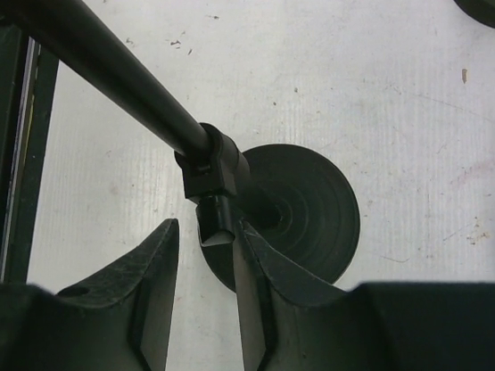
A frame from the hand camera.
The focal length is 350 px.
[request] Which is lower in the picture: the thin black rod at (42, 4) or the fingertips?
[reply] In the picture, the fingertips appear lower than the thin black rod at (42, 4).
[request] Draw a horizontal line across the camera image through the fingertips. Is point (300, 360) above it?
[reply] No.
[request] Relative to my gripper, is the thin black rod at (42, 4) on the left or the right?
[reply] Pretty sure it's left.
